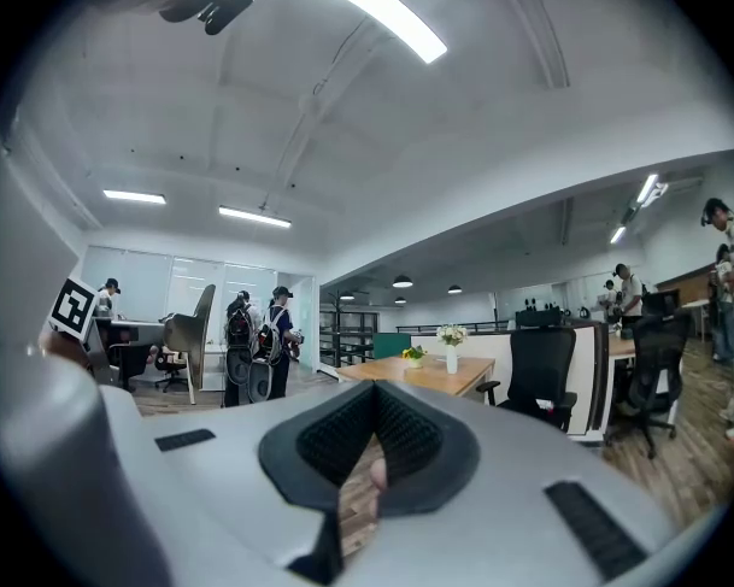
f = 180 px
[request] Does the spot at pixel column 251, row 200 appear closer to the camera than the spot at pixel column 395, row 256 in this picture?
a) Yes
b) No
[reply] b) No
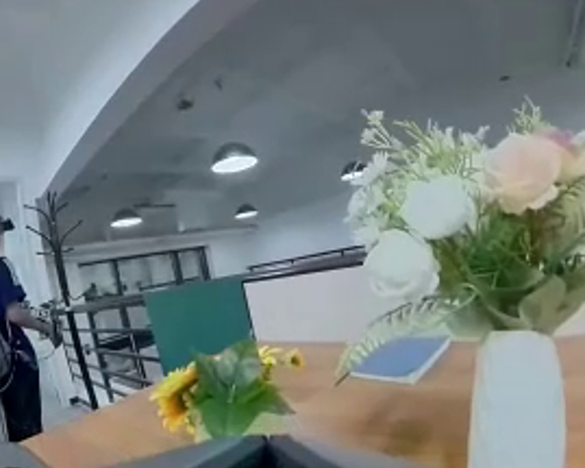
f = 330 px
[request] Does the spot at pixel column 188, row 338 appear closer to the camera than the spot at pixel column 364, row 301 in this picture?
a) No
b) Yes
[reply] a) No
